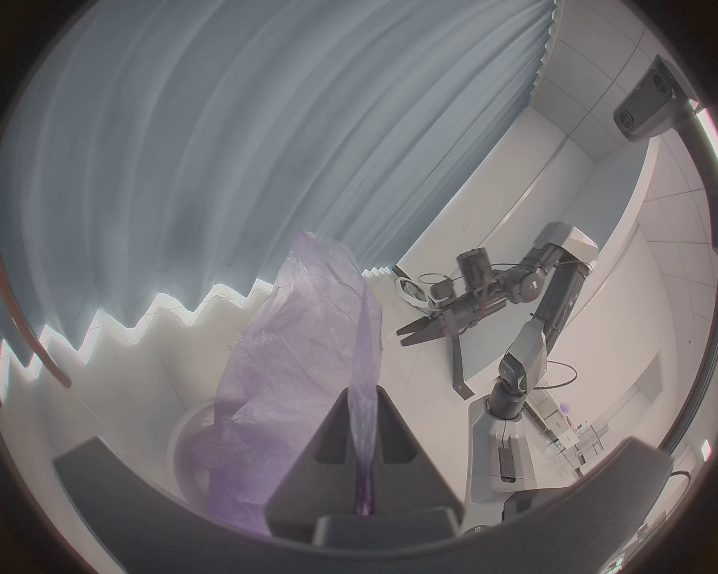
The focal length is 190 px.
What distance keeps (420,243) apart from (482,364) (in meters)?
1.416

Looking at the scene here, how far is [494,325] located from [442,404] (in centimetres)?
84.0

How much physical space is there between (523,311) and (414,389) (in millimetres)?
1011

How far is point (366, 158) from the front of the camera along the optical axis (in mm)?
654

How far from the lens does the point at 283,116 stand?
0.361 m

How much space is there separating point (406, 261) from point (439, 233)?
1.608 feet

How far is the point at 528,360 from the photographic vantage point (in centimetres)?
31.6

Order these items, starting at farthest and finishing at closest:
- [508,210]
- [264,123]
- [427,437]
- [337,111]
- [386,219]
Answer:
[508,210], [386,219], [427,437], [337,111], [264,123]

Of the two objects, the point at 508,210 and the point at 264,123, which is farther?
the point at 508,210

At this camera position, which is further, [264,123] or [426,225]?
[426,225]

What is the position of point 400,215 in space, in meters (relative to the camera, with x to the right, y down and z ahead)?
(0.270, -0.474, 1.213)

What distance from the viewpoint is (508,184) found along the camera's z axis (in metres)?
1.606

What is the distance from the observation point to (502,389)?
0.348 m

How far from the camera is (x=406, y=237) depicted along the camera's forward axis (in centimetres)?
173.6

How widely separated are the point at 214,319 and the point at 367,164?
78.6 centimetres

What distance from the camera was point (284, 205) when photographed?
59.7 cm

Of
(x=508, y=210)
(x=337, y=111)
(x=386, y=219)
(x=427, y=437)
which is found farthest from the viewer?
(x=508, y=210)

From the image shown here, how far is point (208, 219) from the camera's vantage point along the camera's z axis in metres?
0.398

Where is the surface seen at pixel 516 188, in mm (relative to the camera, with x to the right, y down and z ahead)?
(1698, -1071, 1580)

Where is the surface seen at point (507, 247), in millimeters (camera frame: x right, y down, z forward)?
(1606, -429, 1760)

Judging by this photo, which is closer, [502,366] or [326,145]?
[502,366]

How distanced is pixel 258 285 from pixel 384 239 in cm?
90.4

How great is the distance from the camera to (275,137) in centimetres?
39.5
